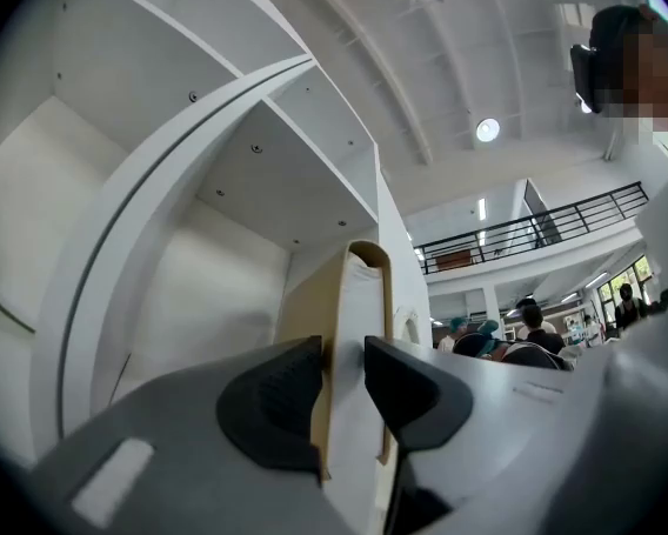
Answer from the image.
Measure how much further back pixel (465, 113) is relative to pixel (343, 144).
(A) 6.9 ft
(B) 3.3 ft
A
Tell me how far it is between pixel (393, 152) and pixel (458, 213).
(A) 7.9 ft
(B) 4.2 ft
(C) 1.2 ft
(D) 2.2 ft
A
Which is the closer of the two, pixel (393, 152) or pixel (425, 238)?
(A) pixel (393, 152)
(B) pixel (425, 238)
A
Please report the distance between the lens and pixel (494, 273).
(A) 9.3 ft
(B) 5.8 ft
A
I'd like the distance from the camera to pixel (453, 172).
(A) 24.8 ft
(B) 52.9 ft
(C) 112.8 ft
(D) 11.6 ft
D
